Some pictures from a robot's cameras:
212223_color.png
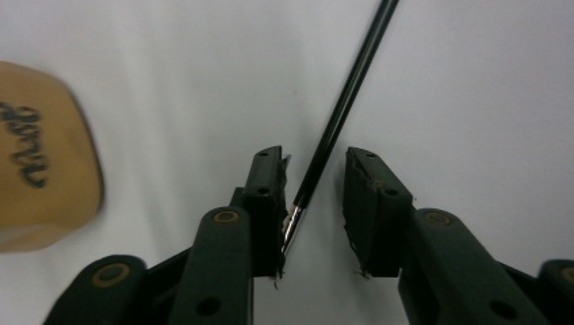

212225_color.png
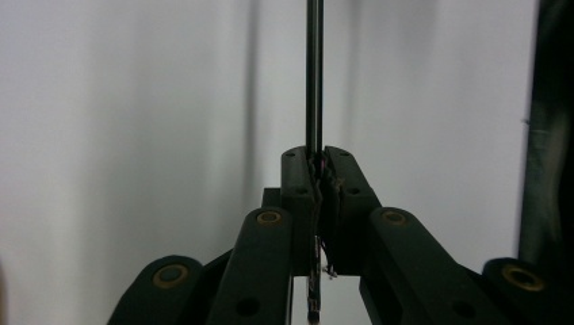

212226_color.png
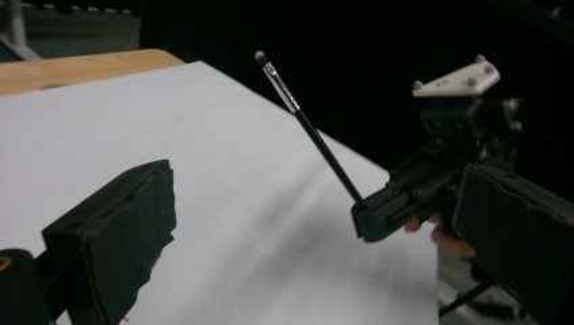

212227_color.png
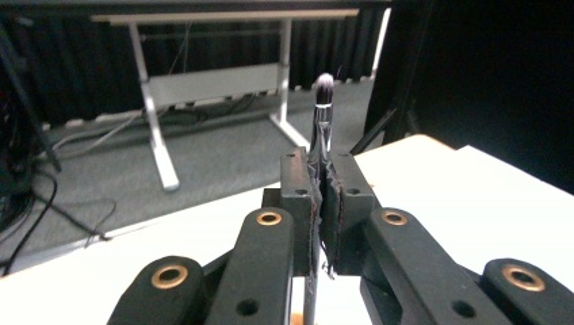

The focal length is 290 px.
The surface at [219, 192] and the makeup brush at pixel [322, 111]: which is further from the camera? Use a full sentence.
Comparing the surface at [219, 192] with the makeup brush at pixel [322, 111], the object at greater depth is the surface at [219, 192].
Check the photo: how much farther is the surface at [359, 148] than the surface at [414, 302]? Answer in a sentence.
The distance from the camera to the surface at [359, 148] minus the distance to the surface at [414, 302] comes out to 1449 mm.
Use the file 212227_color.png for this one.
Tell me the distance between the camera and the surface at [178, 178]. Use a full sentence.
The z-distance from the camera to the surface at [178, 178] is 1426 mm.
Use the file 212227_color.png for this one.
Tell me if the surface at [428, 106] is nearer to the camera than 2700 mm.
Yes.
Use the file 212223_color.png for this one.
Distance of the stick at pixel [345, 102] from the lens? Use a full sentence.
The range from the camera to the stick at pixel [345, 102] is 111 mm.
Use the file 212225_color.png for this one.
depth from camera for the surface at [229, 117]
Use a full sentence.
The estimated depth of the surface at [229, 117] from the camera is 175 mm.
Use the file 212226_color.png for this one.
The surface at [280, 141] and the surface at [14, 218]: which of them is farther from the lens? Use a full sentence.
Comparing the surface at [14, 218] and the surface at [280, 141], the more distant object is the surface at [280, 141].
